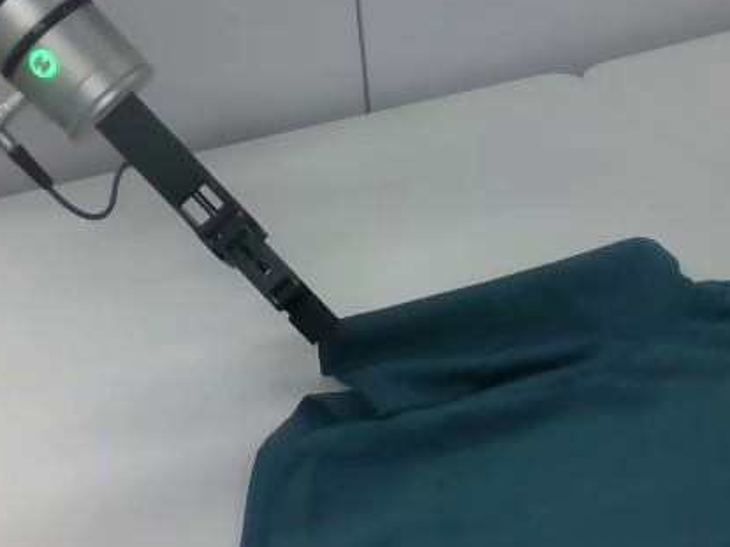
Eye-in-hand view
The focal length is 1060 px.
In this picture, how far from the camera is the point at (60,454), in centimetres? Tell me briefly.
That's 53.3 centimetres.

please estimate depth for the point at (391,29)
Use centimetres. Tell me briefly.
I'd estimate 82.7 centimetres.

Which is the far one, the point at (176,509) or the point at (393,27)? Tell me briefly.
The point at (393,27).

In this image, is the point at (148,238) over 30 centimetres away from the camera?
Yes.

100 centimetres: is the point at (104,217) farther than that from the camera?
No.

